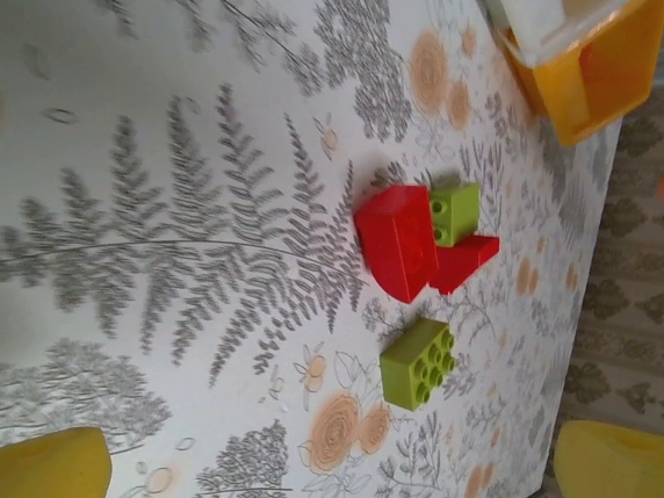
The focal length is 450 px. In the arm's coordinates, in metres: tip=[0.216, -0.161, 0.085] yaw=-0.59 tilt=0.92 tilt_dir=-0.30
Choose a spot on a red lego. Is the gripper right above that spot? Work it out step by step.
Red lego: pixel (398, 242)
Where the gripper would land: (143, 361)
Offset right in the image ≈ 0.108 m
Offset up in the image ≈ 0.026 m
Image right, in the arm's axes = (cos(yaw), sin(yaw)) = (cos(-0.59), sin(-0.59)) = (0.831, -0.556)
Image up, in the arm's axes = (-sin(yaw), cos(yaw)) = (0.556, 0.831)
Move = offset right × image right + offset up × image up = 0.108 × (0.831, -0.556) + 0.026 × (0.556, 0.831) = (0.104, -0.038) m
Target = tip + move = (0.216, -0.161) + (0.104, -0.038) = (0.320, -0.199) m
Distance to move = √(0.104² + (-0.038)²) = 0.111 m
Lined up (within 0.02 m)? 0.111 ≥ 0.02, so no
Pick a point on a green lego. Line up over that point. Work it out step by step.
Green lego: pixel (418, 363)
Where the gripper would land: (143, 361)
Offset right in the image ≈ 0.140 m
Offset up in the image ≈ -0.044 m
Image right, in the arm's axes = (cos(yaw), sin(yaw)) = (cos(-0.59), sin(-0.59)) = (0.831, -0.556)
Image up, in the arm's axes = (-sin(yaw), cos(yaw)) = (0.556, 0.831)
Move = offset right × image right + offset up × image up = 0.140 × (0.831, -0.556) + (-0.044) × (0.556, 0.831) = (0.092, -0.114) m
Target = tip + move = (0.216, -0.161) + (0.092, -0.114) = (0.308, -0.275) m
Distance to move = √(0.092² + (-0.114)²) = 0.146 m
Already lined up (within 0.02 m)? 0.146 ≥ 0.02, so no
